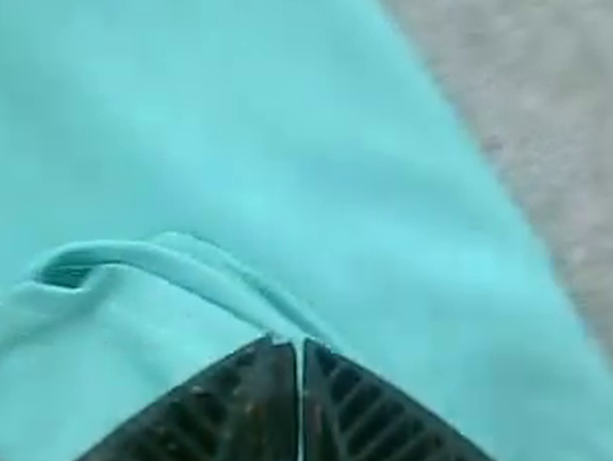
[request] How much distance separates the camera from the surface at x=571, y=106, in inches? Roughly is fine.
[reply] about 9in
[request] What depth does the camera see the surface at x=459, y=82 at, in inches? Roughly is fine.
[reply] about 8in
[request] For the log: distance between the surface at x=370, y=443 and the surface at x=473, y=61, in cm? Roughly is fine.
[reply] about 13cm
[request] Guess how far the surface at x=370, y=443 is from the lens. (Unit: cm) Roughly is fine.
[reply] about 11cm
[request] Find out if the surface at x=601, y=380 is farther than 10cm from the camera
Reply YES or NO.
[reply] YES
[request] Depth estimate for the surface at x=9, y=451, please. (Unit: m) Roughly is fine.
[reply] about 0.20m
